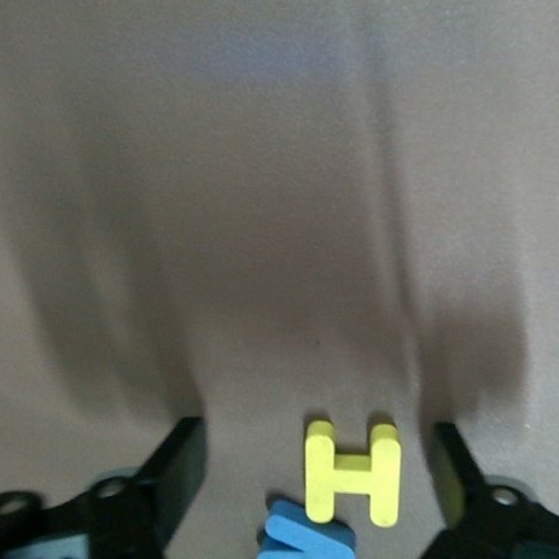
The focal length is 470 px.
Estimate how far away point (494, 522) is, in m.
0.101
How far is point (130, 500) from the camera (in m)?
0.113
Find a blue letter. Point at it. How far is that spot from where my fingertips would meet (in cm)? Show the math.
Where the fingertips would meet: at (318, 451), depth ~ 16.4 cm
Blue letter: at (308, 536), depth ~ 15.0 cm
Forward = object depth - fingertip depth = 15.0 - 16.4 = -1.4 cm
Right of the fingertips ~ -0.2 cm
Down from the fingertips ~ 2.2 cm
Total distance = sqrt(forward**2 + right**2 + down**2) = sqrt((-1.4)**2 + (-0.2)**2 + 2.2**2) = 2.6 cm
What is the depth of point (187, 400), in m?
0.151
